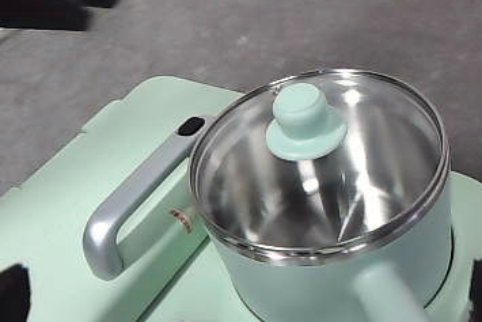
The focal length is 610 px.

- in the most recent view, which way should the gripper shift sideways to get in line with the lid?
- right
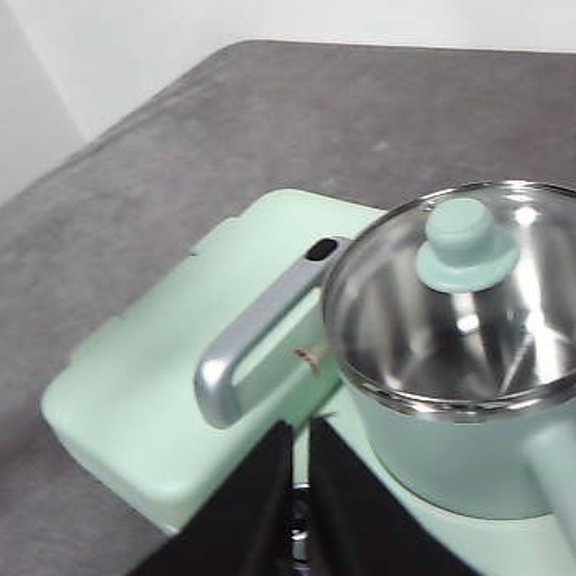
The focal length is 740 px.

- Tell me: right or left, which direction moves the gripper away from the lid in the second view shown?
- left
